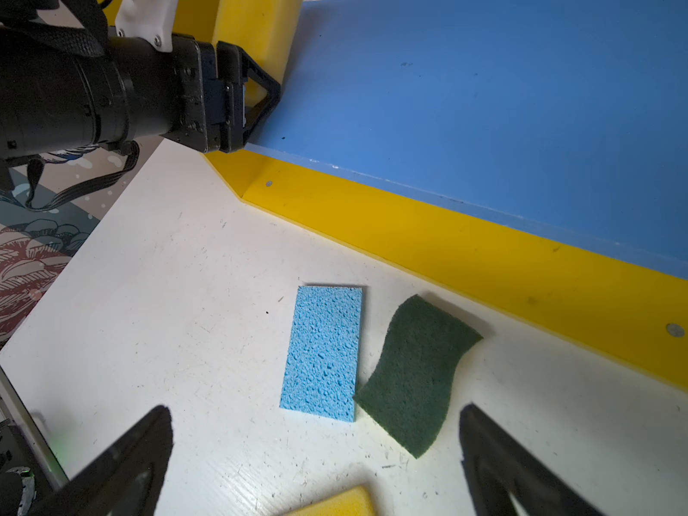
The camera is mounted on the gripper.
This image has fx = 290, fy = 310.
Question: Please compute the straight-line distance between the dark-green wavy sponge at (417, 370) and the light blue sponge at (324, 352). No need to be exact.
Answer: approximately 4 in

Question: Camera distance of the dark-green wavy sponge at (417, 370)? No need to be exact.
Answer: approximately 10 in

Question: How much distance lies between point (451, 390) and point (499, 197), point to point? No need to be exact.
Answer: approximately 6 in

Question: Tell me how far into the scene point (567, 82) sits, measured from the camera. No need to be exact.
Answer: approximately 8 in

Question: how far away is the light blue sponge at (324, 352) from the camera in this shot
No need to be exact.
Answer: approximately 12 in

